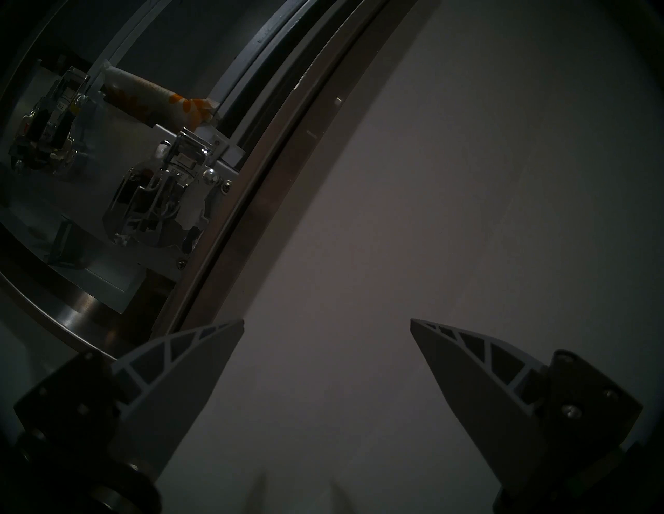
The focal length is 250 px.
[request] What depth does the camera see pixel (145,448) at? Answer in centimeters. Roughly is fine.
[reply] 5
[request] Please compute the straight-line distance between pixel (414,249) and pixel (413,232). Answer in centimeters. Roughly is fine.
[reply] 2
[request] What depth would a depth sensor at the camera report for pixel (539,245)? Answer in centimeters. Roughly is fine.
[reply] 28
